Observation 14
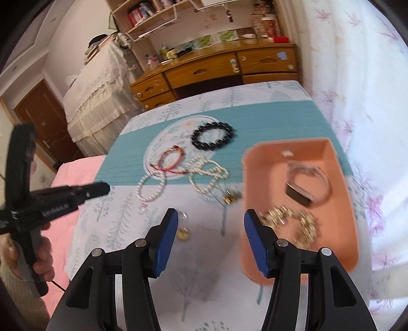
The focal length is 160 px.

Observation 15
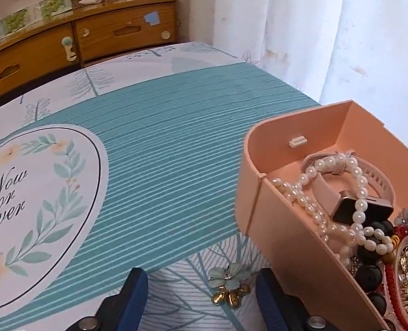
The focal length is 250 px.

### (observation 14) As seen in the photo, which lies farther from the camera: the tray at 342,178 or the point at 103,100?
the point at 103,100

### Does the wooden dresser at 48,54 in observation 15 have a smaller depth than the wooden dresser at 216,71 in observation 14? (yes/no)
yes

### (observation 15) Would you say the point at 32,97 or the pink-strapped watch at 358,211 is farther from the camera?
the point at 32,97

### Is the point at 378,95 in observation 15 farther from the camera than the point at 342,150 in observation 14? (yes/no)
yes

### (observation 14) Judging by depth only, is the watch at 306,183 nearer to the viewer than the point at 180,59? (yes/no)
yes

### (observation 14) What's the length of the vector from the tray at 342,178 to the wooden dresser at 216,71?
97.7 cm

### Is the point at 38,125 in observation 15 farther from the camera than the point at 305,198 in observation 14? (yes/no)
yes

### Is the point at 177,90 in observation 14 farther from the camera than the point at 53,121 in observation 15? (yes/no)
yes

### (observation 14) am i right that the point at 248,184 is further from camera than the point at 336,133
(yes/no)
no

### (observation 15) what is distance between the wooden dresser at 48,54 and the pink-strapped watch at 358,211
93.4 cm

